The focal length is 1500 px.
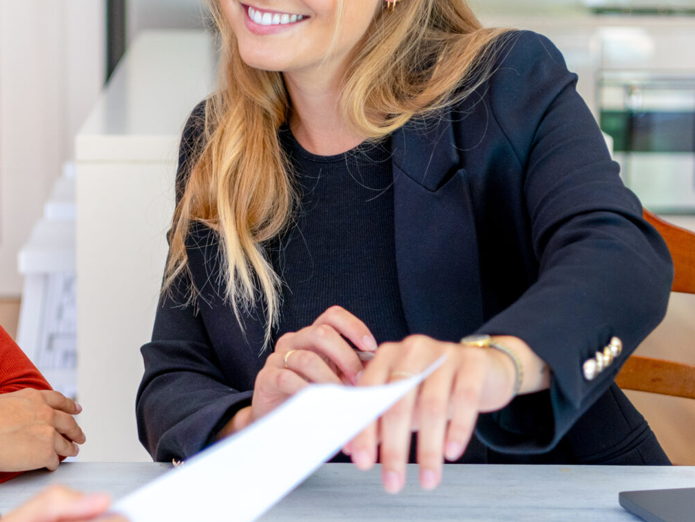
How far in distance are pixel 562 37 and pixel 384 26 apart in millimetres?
3341

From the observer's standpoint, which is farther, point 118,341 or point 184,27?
point 184,27

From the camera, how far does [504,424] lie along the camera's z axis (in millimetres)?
1298

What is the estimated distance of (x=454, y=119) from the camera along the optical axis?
1.61m

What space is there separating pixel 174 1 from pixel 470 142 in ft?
11.0

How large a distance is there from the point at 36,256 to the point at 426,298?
1.35m

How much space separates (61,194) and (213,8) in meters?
1.59

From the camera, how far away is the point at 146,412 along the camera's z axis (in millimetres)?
1538

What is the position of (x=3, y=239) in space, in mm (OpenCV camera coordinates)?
(-1120, -69, 4809)

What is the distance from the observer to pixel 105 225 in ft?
7.35

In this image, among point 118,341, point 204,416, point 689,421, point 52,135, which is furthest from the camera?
point 52,135

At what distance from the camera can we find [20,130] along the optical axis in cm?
473

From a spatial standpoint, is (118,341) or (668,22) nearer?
(118,341)

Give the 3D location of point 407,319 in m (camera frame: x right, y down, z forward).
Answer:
(0.06, 0.06, 1.58)

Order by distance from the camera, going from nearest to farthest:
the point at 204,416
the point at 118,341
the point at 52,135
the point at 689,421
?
the point at 204,416
the point at 118,341
the point at 689,421
the point at 52,135

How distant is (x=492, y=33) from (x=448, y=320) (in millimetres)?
340

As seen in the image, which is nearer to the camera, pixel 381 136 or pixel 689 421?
pixel 381 136

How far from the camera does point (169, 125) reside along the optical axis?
2.32 metres

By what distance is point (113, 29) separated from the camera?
500cm

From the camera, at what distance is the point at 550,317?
121 centimetres

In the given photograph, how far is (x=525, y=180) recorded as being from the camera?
1.58 meters

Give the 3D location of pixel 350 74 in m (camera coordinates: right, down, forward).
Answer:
(0.00, -0.20, 1.66)

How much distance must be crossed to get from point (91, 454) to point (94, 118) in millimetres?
542
